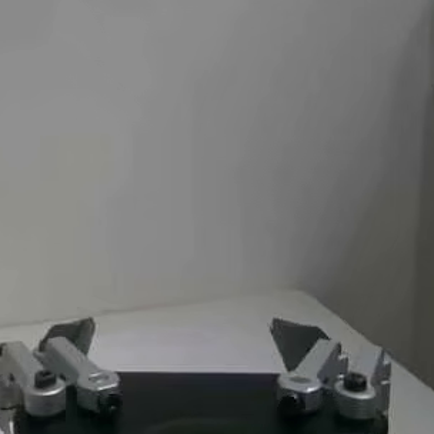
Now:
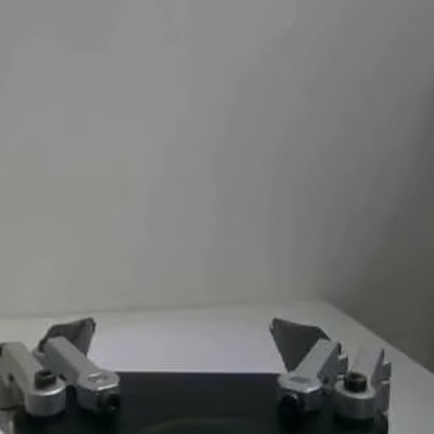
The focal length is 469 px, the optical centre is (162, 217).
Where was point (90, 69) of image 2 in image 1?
[41, 70]
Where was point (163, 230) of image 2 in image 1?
[130, 230]
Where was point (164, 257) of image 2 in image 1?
[134, 257]
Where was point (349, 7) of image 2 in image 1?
out of view
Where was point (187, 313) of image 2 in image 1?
[161, 311]
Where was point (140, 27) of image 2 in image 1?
[89, 22]
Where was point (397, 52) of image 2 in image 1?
[360, 28]
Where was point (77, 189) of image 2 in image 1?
[39, 194]
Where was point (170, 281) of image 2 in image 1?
[142, 281]
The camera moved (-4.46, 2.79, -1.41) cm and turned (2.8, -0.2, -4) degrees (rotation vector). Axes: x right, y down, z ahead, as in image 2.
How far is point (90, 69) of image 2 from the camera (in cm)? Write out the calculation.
In image 1: (41, 70)
Lens distortion: small
Corrected for the turn = (41, 70) rotated by (-2.8, 0.2, 4) degrees = (54, 87)
Shift in x = 54 - 90 = -36 px
Pixels from centre = 54 - 162 = -108 px
Depth = (focal length * move right - pixels from centre * move ahead) / shift = (469 * (-4.46) - (-108) * (-1.41)) / (-36) = (-2091.74 - 152.28) / (-36) = -2244.02 / (-36) = 62.3 cm
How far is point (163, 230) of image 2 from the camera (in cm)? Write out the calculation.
In image 1: (130, 230)
Lens distortion: small
Corrected for the turn = (130, 230) rotated by (-2.8, 0.2, 4) degrees = (130, 251)
Shift in x = 130 - 163 = -33 px
Pixels from centre = 130 - 162 = -32 px
Depth = (focal length * move right - pixels from centre * move ahead) / shift = (469 * (-4.46) - (-32) * (-1.41)) / (-33) = (-2091.74 - 45.12) / (-33) = -2136.86 / (-33) = 64.8 cm
